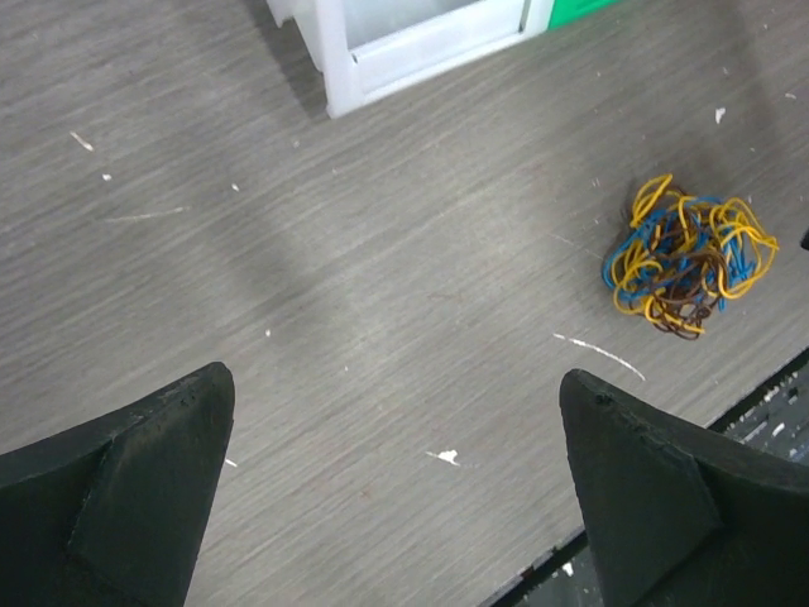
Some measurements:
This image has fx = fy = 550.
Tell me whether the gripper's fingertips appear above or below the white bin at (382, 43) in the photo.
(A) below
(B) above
A
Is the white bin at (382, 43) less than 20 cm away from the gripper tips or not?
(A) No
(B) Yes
B
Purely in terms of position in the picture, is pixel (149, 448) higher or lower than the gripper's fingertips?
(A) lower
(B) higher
A
